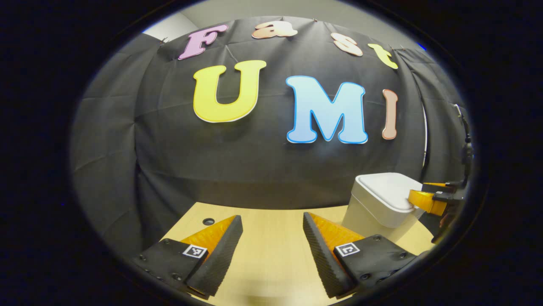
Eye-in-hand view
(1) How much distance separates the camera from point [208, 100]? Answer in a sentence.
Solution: From where the picture was taken, point [208, 100] is about 19 inches away.
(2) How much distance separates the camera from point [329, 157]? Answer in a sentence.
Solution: From where the picture was taken, point [329, 157] is about 21 inches away.
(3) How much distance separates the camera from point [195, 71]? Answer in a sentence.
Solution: From where the picture was taken, point [195, 71] is about 18 inches away.
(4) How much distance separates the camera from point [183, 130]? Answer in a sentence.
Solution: From where the picture was taken, point [183, 130] is about 21 inches away.
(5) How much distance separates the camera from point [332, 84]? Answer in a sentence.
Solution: From where the picture was taken, point [332, 84] is about 18 inches away.
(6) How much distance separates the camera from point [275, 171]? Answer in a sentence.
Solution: From where the picture was taken, point [275, 171] is about 22 inches away.
